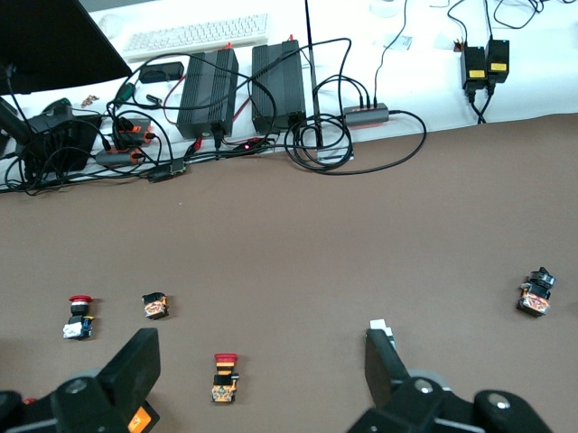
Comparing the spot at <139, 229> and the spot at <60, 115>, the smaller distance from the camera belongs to the spot at <139, 229>.
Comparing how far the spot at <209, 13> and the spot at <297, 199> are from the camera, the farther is the spot at <209, 13>.
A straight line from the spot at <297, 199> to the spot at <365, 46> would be 480 mm long.
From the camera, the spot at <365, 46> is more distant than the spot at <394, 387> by 788 mm.
